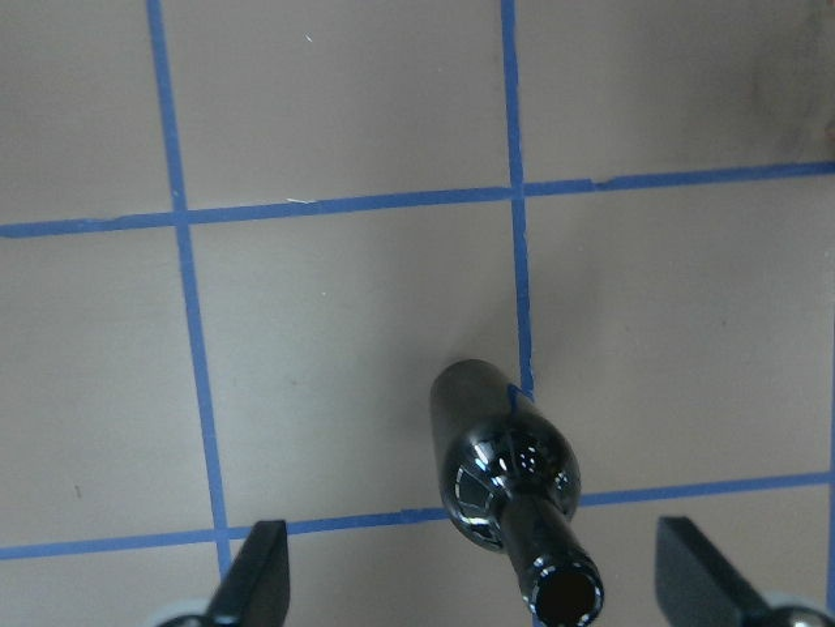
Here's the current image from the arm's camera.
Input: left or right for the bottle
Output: Right.
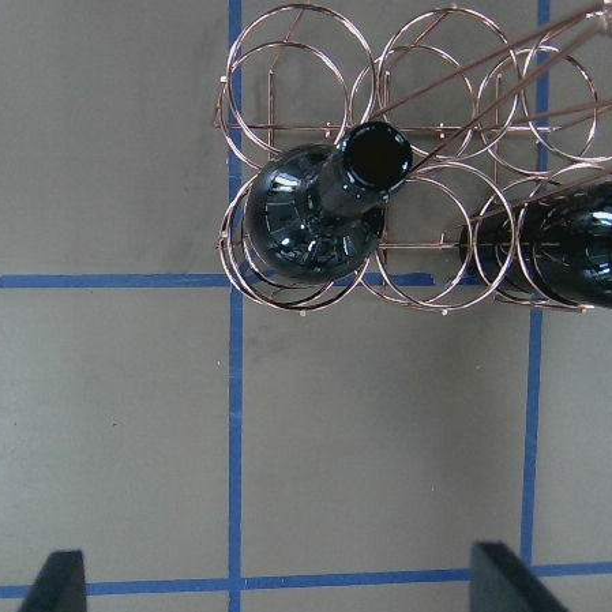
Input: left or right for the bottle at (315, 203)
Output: Right.
